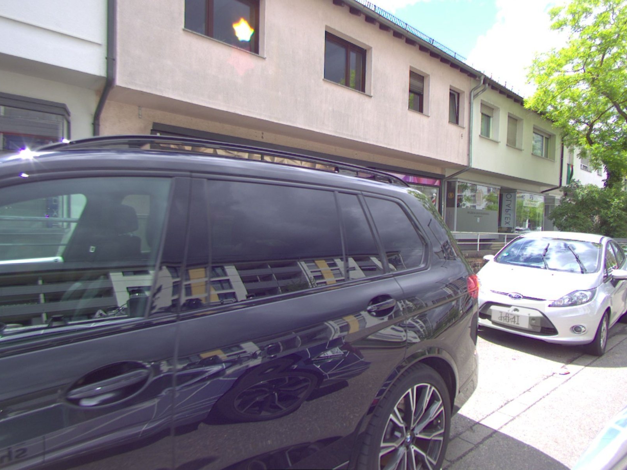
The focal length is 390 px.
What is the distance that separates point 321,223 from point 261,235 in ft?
1.46

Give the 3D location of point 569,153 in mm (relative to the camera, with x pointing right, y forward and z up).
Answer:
(14038, 21607, 4316)

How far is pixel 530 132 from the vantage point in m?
17.8

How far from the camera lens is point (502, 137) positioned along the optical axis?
15.9m

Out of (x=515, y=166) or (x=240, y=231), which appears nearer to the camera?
(x=240, y=231)

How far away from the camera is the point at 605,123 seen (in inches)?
631

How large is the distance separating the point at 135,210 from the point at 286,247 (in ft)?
2.94

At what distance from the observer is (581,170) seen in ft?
75.6

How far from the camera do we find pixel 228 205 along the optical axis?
5.34 ft

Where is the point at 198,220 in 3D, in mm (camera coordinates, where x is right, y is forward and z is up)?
(-433, 1452, 53)

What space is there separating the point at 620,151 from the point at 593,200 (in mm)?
1933

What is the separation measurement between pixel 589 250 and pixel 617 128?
41.8 ft

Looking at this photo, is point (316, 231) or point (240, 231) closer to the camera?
point (240, 231)

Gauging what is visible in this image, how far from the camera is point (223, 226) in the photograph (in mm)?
1467

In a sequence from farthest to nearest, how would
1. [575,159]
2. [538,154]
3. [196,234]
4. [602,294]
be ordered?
[575,159] → [538,154] → [602,294] → [196,234]

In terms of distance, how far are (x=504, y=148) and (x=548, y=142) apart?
6.45m

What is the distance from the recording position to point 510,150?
1639 cm

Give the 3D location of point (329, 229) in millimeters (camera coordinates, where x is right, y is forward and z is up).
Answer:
(79, 2067, 28)

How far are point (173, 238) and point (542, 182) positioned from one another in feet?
76.5

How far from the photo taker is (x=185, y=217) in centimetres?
145

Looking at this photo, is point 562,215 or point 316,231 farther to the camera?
point 562,215

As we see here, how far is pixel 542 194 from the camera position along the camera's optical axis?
21368mm

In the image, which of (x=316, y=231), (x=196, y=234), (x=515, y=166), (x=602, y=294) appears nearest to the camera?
(x=196, y=234)
